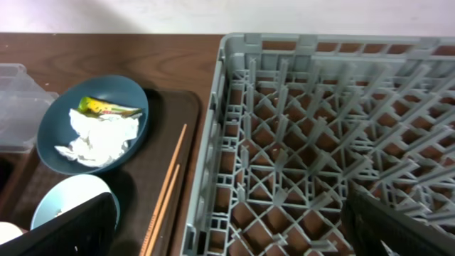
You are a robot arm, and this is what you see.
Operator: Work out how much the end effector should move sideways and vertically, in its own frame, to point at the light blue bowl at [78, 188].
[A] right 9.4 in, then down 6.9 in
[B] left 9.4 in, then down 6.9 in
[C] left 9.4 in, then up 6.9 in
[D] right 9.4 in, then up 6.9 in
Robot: B
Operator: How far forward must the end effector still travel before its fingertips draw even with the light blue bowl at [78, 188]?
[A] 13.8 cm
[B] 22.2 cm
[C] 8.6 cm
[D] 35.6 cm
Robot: B
